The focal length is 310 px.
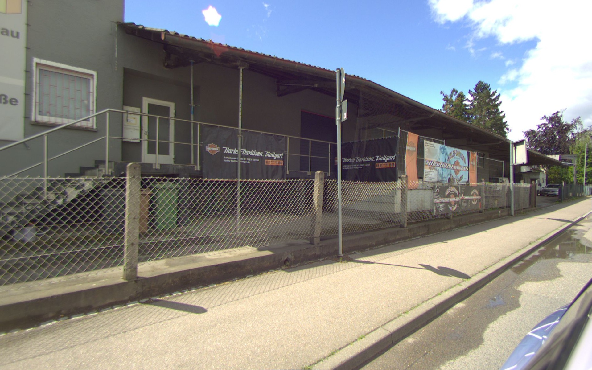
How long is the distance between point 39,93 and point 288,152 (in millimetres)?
6352

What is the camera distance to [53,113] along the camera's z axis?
287 inches

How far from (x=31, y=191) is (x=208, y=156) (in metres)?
3.89

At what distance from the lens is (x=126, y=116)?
8.46 meters

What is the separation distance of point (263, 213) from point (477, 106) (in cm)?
6673

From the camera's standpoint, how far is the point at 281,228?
7.57 meters

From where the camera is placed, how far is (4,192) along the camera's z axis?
6523mm

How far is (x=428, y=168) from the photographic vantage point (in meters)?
10.8

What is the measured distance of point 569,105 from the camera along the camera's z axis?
211 ft

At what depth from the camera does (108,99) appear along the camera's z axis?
7.84 m

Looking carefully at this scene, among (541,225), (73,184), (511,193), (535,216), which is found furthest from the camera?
(511,193)

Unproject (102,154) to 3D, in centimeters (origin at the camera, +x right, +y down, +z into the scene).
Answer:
(-480, -65, 775)

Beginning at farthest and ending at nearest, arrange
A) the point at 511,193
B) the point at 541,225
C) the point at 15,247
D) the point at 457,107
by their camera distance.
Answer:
the point at 457,107 → the point at 511,193 → the point at 541,225 → the point at 15,247

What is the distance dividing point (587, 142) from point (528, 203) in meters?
45.1

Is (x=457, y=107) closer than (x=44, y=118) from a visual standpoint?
No

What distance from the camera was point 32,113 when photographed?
6842 mm

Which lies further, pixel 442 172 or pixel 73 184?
pixel 442 172

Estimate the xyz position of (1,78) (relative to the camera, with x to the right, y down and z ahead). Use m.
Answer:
(-6.18, -2.10, 6.50)

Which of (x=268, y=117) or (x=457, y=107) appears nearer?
(x=268, y=117)

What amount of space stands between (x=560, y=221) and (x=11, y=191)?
56.7 feet

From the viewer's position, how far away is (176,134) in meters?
9.52

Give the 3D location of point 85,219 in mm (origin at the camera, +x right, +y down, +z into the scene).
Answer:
(-2135, 378, 3166)

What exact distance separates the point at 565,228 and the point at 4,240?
1529 centimetres
